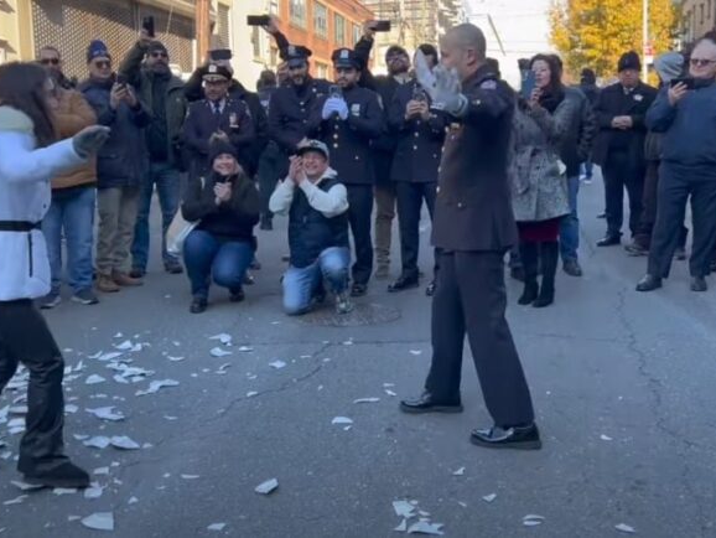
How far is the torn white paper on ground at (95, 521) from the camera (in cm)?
456.4
